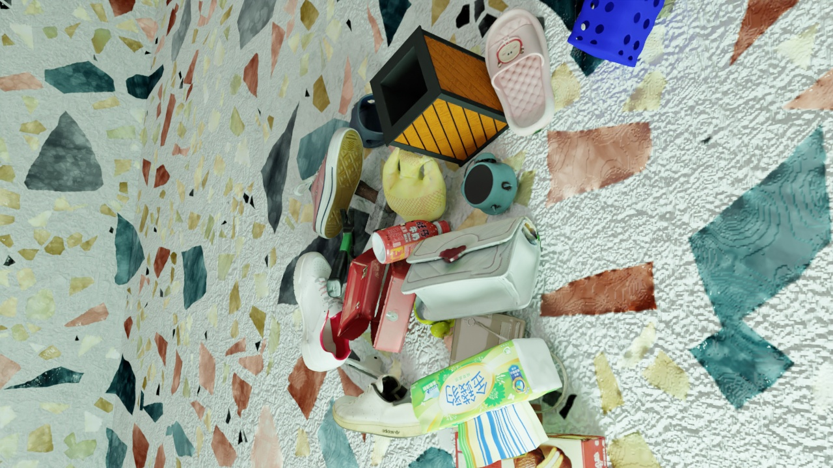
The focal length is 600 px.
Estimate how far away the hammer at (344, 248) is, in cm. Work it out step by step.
Edge pixels: (346, 211), (330, 296)
True size across the line of sight ~ 16.5 cm
Size in the image = sqrt((346 - 330)**2 + (296 - 211)**2) = 86 px
Depth = focal length * true size / size in the image = 600 * 16.5 / 86 = 115.1 cm
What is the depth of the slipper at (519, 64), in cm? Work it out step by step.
Edge pixels: (509, 10), (529, 135)
True size across the line of sight ~ 20.3 cm
Size in the image = sqrt((529 - 509)**2 + (135 - 10)**2) = 127 px
Depth = focal length * true size / size in the image = 600 * 20.3 / 127 = 95.9 cm
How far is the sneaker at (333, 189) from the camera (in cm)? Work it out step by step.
Edge pixels: (355, 130), (316, 233)
True size across the line of sight ~ 23.1 cm
Size in the image = sqrt((355 - 316)**2 + (233 - 130)**2) = 110 px
Depth = focal length * true size / size in the image = 600 * 23.1 / 110 = 126.0 cm
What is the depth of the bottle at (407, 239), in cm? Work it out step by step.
Edge pixels: (372, 250), (450, 227)
True size across the line of sight ~ 14.1 cm
Size in the image = sqrt((450 - 372)**2 + (250 - 227)**2) = 81 px
Depth = focal length * true size / size in the image = 600 * 14.1 / 81 = 104.4 cm
